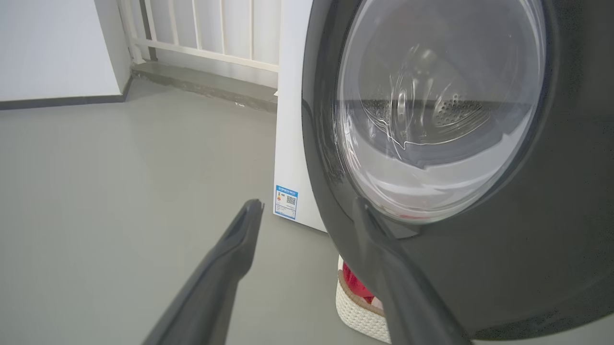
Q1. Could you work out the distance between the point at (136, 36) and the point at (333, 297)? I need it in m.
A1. 1.722 m

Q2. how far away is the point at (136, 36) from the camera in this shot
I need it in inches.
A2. 51.4 in

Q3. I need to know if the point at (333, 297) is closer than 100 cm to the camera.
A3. Yes

